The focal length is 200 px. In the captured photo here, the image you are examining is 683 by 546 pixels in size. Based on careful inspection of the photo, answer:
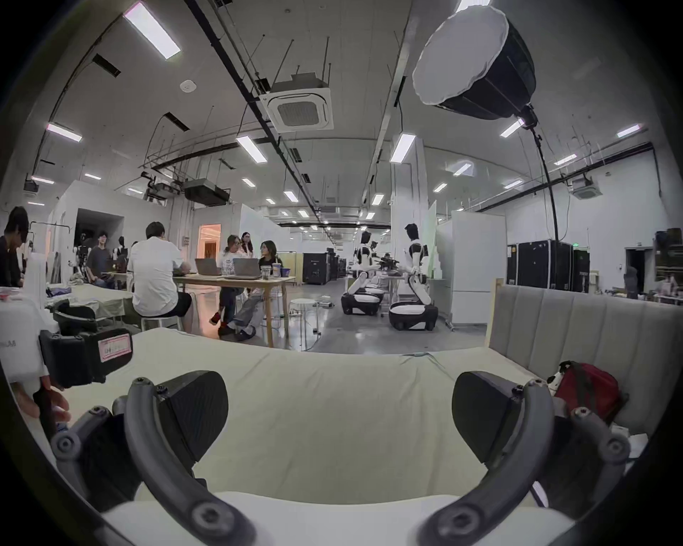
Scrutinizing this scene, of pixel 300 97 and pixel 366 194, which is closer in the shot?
pixel 300 97

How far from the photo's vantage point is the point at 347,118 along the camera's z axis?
4.430 metres

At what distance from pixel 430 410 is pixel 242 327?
90.14 inches

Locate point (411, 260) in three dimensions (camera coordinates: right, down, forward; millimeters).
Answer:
(978, -187, 2754)

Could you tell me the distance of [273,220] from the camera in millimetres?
8258

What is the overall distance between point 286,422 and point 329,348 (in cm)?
171.8

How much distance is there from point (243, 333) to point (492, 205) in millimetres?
9212

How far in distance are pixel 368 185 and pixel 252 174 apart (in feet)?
15.736

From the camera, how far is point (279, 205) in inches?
328.76

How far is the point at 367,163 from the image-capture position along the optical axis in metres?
6.765

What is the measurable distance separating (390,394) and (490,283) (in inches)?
114.62

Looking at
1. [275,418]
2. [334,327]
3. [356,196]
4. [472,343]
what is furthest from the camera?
[356,196]

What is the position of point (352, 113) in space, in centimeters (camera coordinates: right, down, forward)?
(28.3, -415.2, 421.6)

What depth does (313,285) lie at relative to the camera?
25.493ft

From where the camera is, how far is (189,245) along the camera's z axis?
20.490 feet

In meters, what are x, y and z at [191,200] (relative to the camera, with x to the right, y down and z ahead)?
(-5.326, -2.575, 5.600)

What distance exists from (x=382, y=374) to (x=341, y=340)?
5.576ft

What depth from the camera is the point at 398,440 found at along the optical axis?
36.6 cm

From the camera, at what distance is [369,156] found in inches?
249.39

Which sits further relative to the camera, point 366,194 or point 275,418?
point 366,194

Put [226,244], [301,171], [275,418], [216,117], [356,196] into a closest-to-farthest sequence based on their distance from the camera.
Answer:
[275,418] → [216,117] → [226,244] → [301,171] → [356,196]

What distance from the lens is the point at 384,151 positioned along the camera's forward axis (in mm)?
5935

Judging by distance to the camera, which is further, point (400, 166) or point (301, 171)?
point (301, 171)
